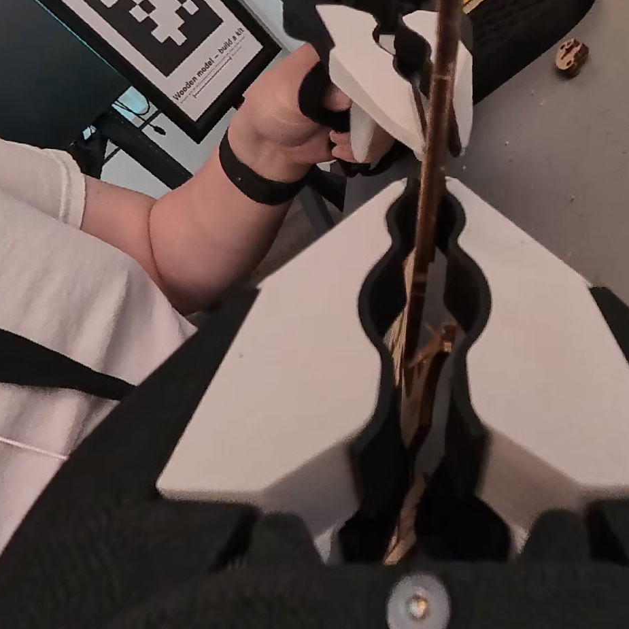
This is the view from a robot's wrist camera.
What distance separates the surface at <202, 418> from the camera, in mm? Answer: 80 millimeters.
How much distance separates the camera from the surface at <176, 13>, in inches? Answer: 33.1 inches.
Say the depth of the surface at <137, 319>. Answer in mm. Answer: 390 millimeters.
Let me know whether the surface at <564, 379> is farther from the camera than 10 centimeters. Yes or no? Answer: No.
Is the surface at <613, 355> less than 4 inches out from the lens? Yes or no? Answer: Yes.
